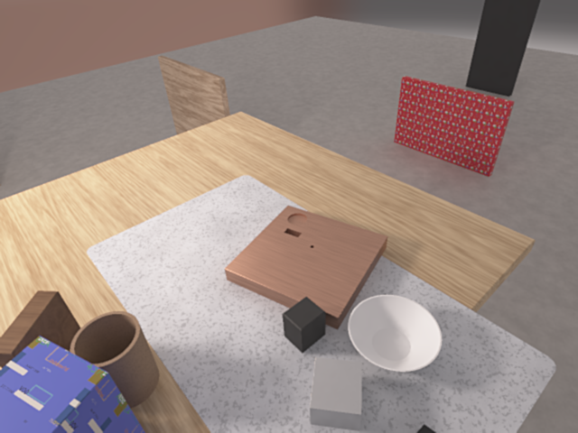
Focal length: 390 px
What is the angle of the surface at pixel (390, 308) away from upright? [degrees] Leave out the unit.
46
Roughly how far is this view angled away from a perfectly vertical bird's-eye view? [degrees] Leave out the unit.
53
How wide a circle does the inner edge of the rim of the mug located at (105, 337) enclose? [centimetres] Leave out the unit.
7
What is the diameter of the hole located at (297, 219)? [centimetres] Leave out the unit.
4
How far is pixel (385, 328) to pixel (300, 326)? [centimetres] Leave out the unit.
13
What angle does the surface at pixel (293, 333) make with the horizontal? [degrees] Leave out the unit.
90
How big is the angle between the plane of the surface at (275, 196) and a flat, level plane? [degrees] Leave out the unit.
2
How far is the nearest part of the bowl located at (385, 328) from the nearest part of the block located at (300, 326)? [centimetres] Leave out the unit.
3
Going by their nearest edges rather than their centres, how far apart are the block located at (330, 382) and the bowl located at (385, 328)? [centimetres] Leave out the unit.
1
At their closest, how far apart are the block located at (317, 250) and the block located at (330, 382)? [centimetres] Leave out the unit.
7
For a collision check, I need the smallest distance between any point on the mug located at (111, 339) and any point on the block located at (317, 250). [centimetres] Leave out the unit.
16
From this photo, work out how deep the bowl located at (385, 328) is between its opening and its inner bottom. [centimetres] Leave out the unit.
3
